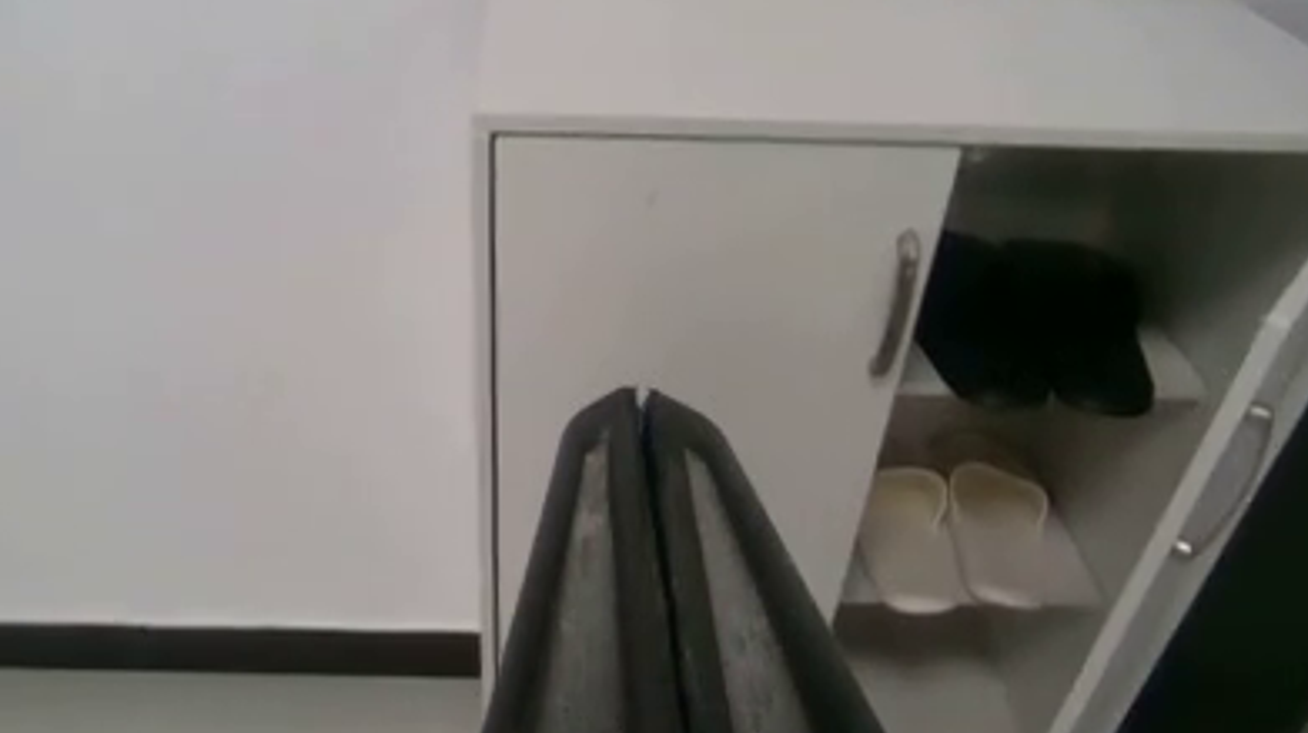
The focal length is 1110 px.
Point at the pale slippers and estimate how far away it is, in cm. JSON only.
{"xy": [978, 530], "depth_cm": 97.7}
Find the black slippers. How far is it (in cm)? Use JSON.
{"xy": [1042, 326], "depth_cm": 82.4}
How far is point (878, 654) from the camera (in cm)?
115.6
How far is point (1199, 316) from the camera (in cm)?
81.0
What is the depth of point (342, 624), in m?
1.252
